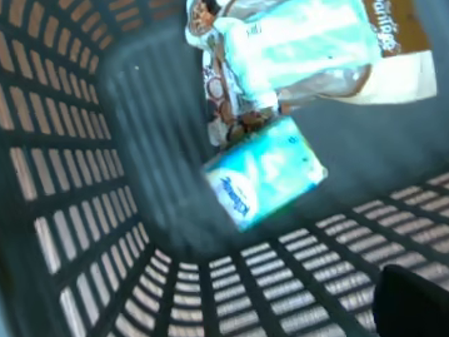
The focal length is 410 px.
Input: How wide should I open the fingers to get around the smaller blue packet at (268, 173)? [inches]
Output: It measures about 2 in.
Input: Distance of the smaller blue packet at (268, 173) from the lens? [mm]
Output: It's roughly 280 mm from the lens.
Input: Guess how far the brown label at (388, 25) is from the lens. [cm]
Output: The depth is 37 cm.
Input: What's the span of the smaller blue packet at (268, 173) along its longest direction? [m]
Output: Maybe 0.07 m.
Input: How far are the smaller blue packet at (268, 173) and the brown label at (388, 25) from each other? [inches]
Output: I get 8 in.
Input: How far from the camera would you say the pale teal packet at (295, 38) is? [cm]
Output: I'd say 34 cm.
